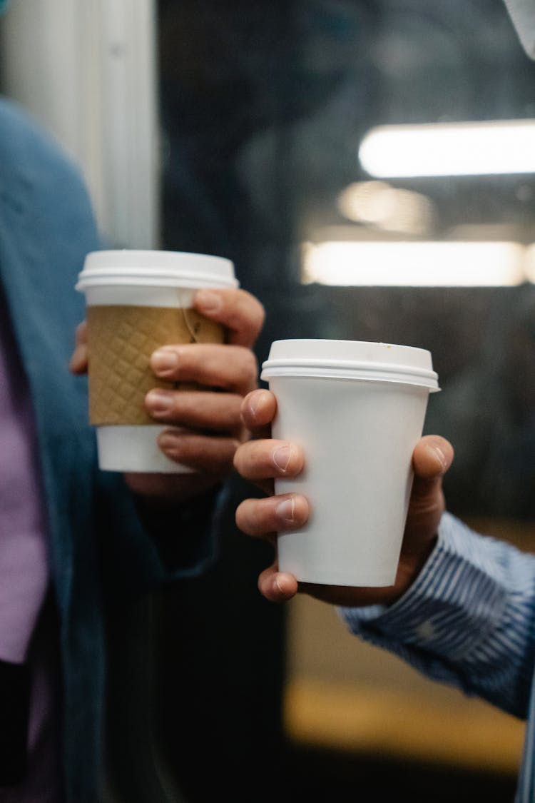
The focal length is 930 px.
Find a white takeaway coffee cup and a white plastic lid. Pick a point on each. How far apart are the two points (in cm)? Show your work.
White takeaway coffee cup: pixel (349, 453), depth ≈ 45.3 cm
White plastic lid: pixel (350, 362), depth ≈ 44.2 cm
Difference across the image ≈ 4.4 cm
Depth difference = 45.3 − 44.2 = 1.1 cm
Total distance = √(difference across the image² + depth difference²) = √(4.4² + 1.1²) = 4.5 cm
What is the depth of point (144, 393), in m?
0.54
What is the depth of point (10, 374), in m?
0.63
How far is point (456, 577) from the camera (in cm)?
56.1
